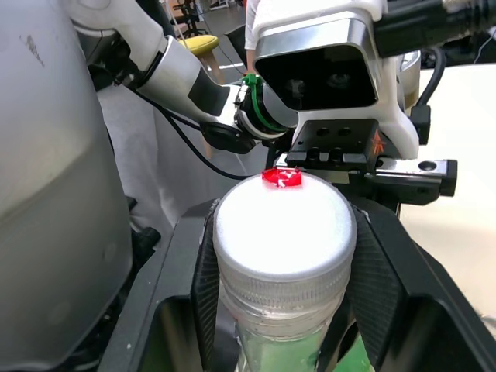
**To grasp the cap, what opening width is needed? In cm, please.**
3.4 centimeters

